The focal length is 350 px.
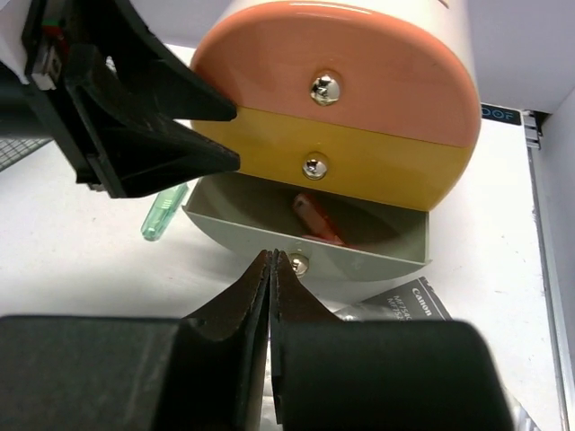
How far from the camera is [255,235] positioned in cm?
31.2

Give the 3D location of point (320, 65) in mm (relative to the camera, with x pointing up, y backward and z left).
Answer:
(99, -223, -21)

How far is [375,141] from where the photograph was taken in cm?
26.0

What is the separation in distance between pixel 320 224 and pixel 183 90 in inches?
7.54

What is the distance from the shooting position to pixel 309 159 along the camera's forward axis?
0.930 ft

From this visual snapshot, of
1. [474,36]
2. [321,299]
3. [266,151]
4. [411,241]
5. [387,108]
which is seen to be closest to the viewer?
[387,108]

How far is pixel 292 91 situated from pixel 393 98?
6.8 cm

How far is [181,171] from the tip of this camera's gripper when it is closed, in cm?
11.8

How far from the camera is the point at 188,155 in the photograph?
22.1 cm

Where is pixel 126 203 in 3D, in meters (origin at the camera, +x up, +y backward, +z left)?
(0.021, -0.431, 0.199)

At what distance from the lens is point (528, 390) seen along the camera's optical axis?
32.2 cm

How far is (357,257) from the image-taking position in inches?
11.68

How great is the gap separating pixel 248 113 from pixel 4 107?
148 mm

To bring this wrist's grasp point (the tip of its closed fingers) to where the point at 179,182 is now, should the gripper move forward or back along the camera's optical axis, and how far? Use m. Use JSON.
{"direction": "forward", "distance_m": 0.091}

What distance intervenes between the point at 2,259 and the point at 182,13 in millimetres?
448

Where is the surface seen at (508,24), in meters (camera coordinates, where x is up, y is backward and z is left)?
(0.259, -0.460, -0.292)

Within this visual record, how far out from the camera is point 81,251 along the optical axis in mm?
395

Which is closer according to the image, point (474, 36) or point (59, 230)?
point (59, 230)

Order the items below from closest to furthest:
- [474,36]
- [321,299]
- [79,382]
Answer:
[79,382]
[321,299]
[474,36]

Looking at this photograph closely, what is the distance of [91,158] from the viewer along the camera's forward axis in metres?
0.192

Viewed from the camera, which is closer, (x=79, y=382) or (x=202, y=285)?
(x=79, y=382)

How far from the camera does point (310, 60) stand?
22.2 centimetres

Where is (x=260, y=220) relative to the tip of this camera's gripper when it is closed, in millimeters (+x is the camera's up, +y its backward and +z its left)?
(17, -229, 22)

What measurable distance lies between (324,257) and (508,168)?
12.84 inches

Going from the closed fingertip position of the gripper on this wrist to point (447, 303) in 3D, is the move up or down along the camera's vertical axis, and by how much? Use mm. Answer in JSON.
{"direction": "down", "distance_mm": 69}

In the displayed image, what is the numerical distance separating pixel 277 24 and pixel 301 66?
0.029m

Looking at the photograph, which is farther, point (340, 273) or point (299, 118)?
point (340, 273)
